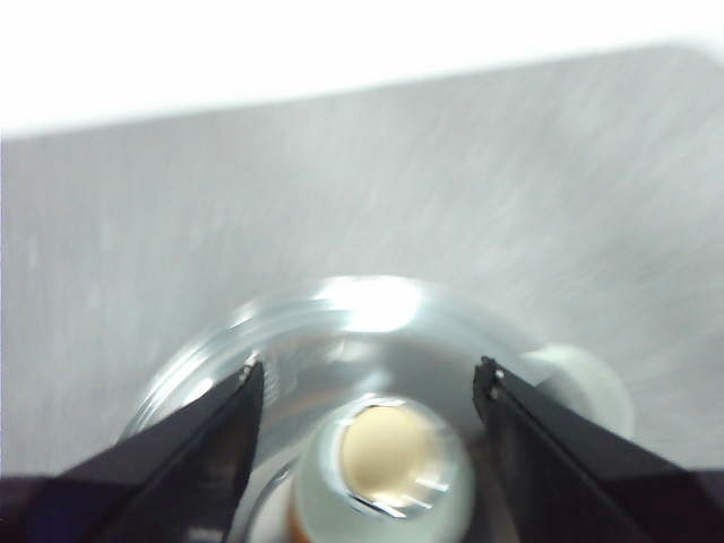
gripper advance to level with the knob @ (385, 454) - 33 millimeters
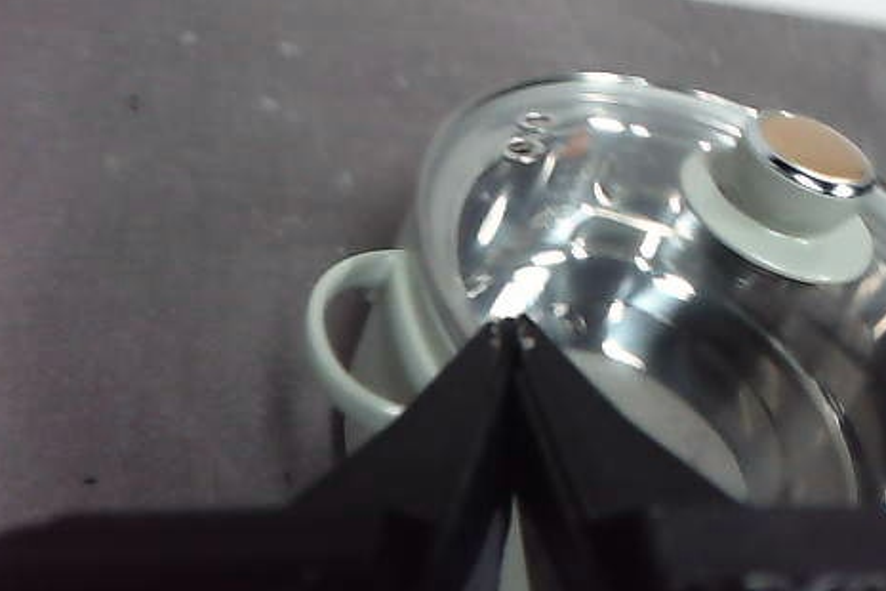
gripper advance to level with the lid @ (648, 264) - 232 millimeters
